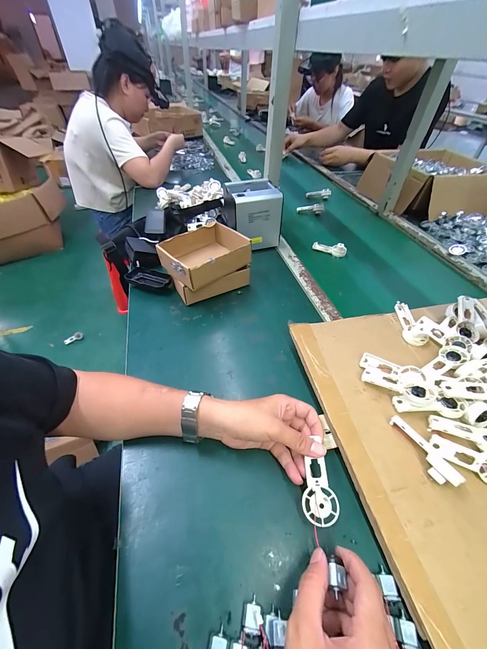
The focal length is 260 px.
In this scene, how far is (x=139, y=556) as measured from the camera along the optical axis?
11.84 inches

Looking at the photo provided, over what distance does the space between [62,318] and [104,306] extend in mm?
251

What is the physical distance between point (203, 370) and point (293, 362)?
0.17 m

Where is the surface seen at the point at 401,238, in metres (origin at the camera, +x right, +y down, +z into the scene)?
(0.542, -0.294, 0.898)

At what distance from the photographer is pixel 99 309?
1.60m

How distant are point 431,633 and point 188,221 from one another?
89.0 cm

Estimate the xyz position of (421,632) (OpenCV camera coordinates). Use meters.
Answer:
(0.172, 0.299, 0.254)

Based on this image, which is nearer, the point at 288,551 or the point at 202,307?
the point at 288,551

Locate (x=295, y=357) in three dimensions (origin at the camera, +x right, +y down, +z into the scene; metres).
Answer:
(0.098, 0.062, 0.496)

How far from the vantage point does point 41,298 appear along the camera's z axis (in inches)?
66.39

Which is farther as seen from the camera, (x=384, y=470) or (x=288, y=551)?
(x=384, y=470)

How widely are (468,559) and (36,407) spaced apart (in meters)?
0.51

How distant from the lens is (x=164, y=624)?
266 mm

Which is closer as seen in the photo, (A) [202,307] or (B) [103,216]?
(A) [202,307]

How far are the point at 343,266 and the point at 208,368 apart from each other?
0.50m

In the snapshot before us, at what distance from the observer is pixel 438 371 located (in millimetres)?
415

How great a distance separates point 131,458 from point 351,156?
1.66m

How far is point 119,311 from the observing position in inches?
63.19

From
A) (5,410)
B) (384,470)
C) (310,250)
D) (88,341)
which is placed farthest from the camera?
(88,341)

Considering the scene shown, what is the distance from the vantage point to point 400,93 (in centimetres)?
138.1

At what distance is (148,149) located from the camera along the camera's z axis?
4.305 feet

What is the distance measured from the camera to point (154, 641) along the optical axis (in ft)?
0.85

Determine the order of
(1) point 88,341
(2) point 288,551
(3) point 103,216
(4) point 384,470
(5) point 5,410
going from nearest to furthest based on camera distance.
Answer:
(5) point 5,410 < (2) point 288,551 < (4) point 384,470 < (3) point 103,216 < (1) point 88,341
